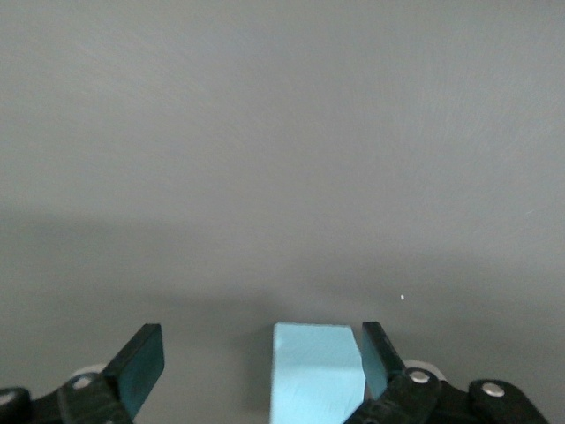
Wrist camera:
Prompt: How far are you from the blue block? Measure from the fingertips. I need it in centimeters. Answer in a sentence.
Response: That's about 7.0 centimetres.

